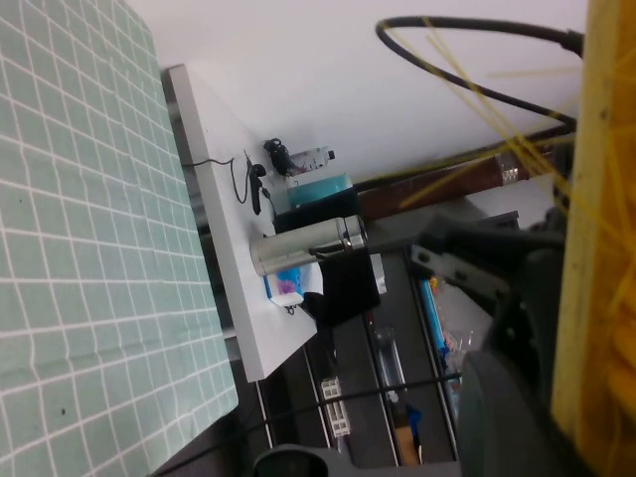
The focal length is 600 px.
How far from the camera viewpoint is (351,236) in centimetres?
185.1

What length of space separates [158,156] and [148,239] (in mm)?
250

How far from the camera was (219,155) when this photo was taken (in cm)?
174.2

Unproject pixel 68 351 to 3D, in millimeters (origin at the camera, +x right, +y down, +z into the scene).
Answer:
(-255, 108, 624)

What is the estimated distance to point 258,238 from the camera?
2059 millimetres

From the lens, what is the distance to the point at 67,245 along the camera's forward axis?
2.232 ft

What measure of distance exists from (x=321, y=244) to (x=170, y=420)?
1067 mm

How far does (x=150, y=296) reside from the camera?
0.919 m

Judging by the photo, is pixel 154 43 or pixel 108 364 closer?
pixel 108 364

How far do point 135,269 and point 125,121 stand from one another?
0.280 meters

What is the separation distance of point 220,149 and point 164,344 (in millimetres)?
947

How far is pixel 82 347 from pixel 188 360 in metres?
0.384

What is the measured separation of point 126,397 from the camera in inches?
29.29

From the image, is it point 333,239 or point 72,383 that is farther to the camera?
point 333,239

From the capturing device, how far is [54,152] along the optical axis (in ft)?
2.312

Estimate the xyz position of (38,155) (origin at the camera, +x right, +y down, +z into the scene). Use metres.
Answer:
(-0.303, -0.100, 0.662)

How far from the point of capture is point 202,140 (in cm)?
163.4

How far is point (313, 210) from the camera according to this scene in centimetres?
263.7

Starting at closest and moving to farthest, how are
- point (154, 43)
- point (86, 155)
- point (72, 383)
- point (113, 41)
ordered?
point (72, 383) → point (86, 155) → point (113, 41) → point (154, 43)

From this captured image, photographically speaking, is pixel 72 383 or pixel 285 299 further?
pixel 285 299

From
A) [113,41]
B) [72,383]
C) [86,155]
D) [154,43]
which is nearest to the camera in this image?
[72,383]

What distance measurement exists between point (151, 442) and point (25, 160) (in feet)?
1.288

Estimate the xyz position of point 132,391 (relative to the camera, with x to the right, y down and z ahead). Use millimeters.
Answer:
(-231, 183, 767)
